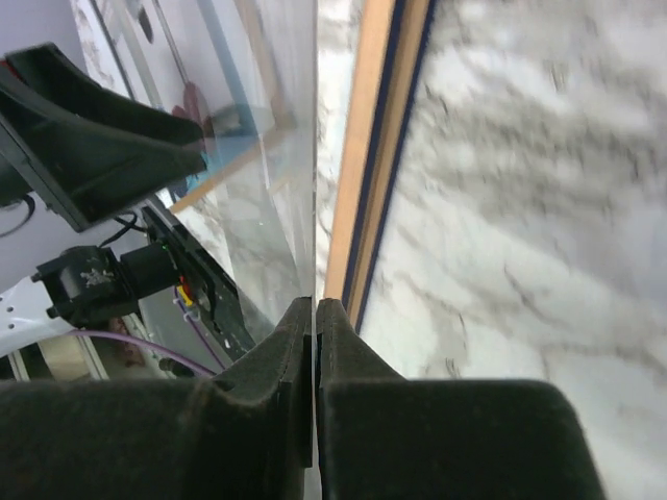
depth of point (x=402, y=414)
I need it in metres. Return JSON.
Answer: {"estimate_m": 0.032}
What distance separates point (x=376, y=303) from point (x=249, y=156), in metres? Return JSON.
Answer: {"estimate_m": 0.145}
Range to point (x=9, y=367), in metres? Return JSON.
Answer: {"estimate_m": 2.275}
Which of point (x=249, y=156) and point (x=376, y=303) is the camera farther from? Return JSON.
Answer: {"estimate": "point (x=249, y=156)"}
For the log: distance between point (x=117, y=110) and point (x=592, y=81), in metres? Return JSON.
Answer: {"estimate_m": 0.316}
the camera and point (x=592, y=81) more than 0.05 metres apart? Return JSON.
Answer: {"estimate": true}
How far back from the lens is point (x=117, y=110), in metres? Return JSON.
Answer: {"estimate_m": 0.313}
